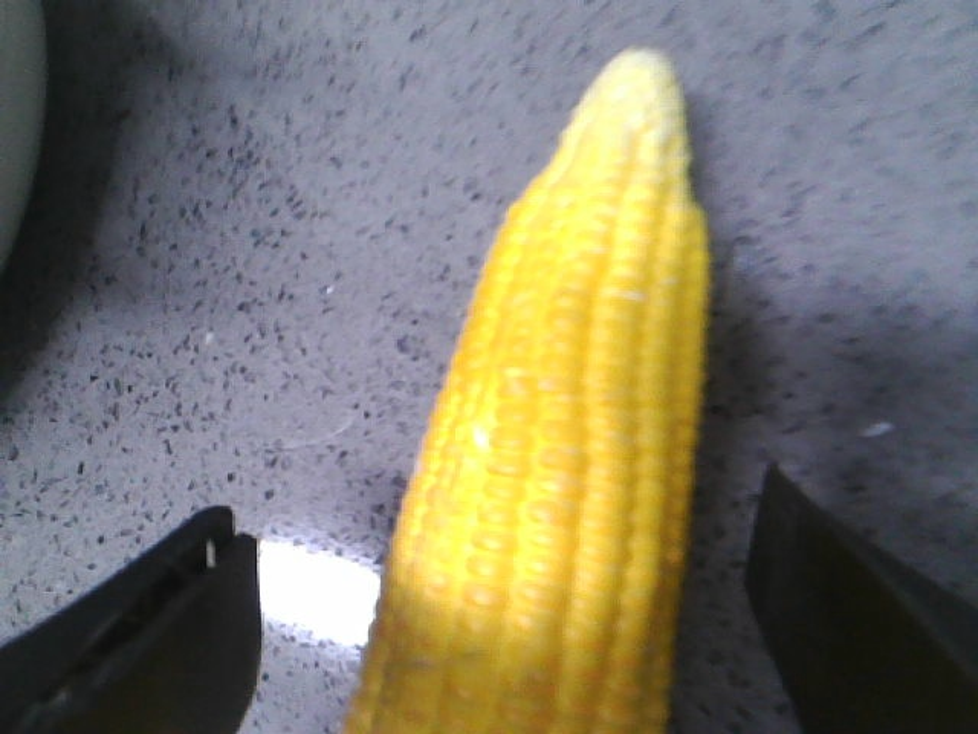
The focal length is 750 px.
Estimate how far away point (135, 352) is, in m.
0.191
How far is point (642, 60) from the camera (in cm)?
15.2
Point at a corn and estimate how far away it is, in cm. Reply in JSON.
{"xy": [527, 604], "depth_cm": 11.3}
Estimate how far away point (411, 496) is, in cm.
12.9
